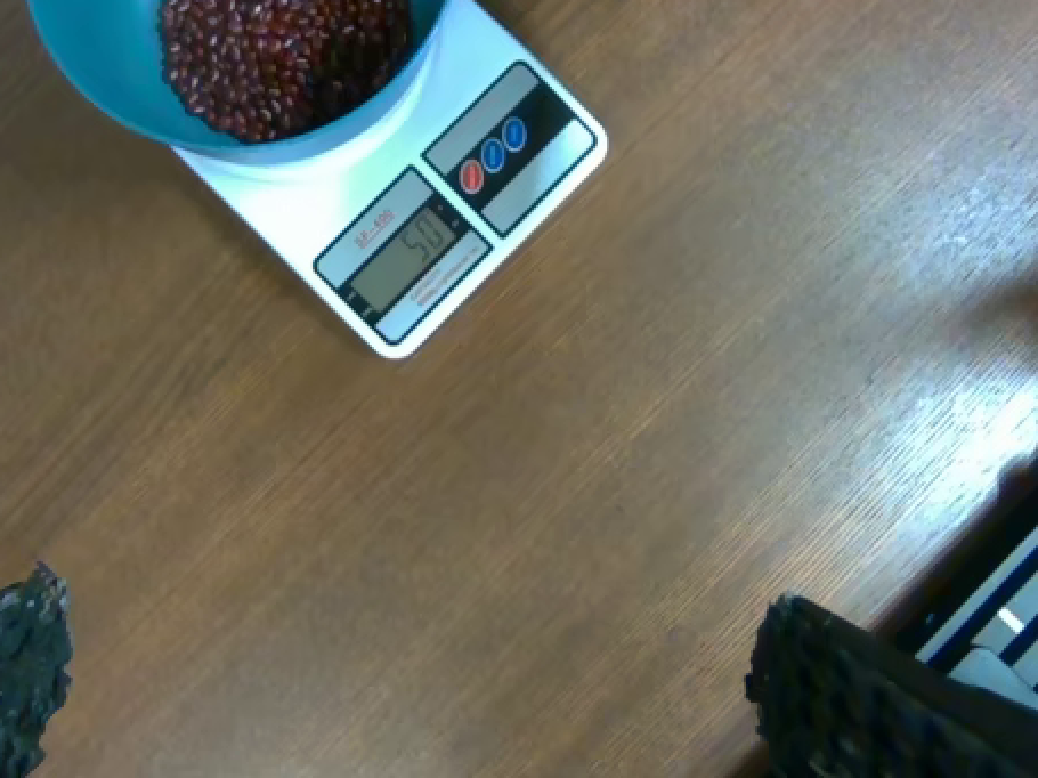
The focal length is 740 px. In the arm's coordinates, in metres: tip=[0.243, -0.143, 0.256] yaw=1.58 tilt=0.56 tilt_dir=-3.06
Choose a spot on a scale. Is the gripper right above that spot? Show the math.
Scale: pixel (393, 217)
Going straight down, the gripper lands at: (445, 496)
Error right in the image ~ -0.025 m
Error up in the image ~ 0.131 m
Image right, in the arm's axes = (cos(yaw), sin(yaw)) = (cos(1.58), sin(1.58)) = (-0.009, 1.000)
Image up, in the arm's axes = (-sin(yaw), cos(yaw)) = (-1.000, -0.009)
Move = error right * image right + error up * image up = -0.025 * (-0.009, 1.000) + 0.131 * (-1.000, -0.009) = (-0.131, -0.026) m
Target = tip + move = (0.243, -0.143) + (-0.131, -0.026) = (0.112, -0.169) m
Distance to move = sqrt((-0.131)**2 + (-0.026)**2) = 0.134 m
Lined up (within 0.02 m)? 0.134 >= 0.02, so no
